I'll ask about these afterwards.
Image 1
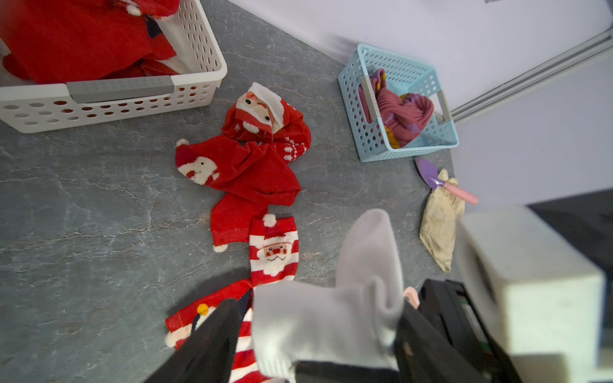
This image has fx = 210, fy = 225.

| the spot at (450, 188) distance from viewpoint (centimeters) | 58.6 |
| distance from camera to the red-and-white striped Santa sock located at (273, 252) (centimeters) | 31.3 |
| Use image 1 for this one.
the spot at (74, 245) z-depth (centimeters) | 22.1 |
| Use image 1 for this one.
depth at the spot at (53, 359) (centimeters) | 19.9 |
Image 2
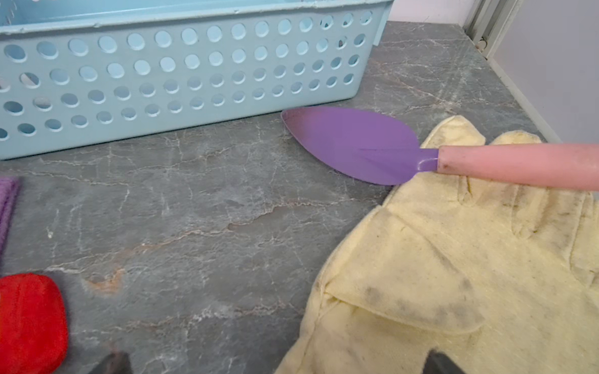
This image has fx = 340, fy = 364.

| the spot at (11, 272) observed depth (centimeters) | 16.5 |
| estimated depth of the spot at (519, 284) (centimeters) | 18.4 |
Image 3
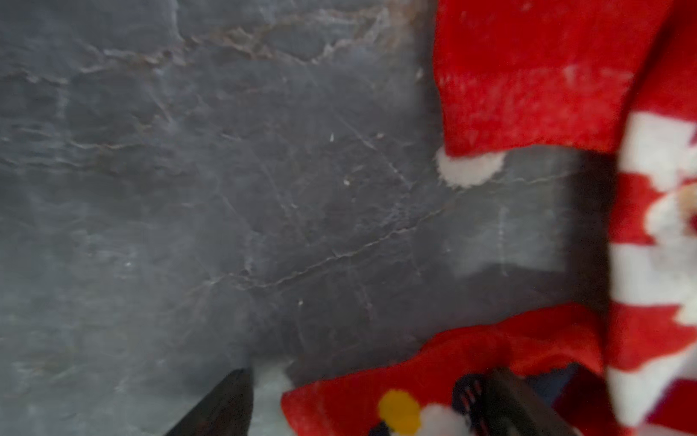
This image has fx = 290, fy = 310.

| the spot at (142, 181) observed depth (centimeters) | 8.6 |
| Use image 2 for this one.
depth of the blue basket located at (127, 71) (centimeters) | 19.3 |
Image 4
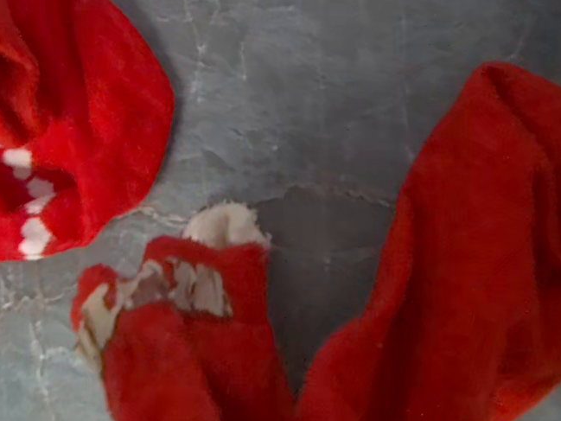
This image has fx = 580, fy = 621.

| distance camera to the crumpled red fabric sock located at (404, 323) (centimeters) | 12.1 |
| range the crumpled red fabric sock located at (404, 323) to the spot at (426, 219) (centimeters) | 2.2 |
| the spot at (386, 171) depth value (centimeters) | 15.5 |
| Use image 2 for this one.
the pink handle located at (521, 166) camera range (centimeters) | 21.2 |
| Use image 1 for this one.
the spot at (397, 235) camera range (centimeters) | 47.1 |
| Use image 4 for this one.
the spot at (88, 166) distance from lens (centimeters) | 14.9 |
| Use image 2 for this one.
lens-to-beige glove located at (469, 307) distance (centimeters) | 17.2 |
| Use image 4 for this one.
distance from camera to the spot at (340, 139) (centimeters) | 15.6 |
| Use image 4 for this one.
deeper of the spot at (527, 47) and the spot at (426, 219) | spot at (527, 47) |
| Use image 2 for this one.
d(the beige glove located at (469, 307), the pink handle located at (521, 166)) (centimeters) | 9.1 |
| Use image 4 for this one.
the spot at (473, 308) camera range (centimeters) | 11.6 |
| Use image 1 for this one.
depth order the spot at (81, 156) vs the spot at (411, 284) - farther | spot at (411, 284) |
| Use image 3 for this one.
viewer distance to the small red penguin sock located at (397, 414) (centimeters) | 8.2 |
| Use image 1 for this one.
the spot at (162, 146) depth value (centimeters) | 28.0 |
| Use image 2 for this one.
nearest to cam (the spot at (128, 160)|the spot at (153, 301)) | spot at (153, 301) |
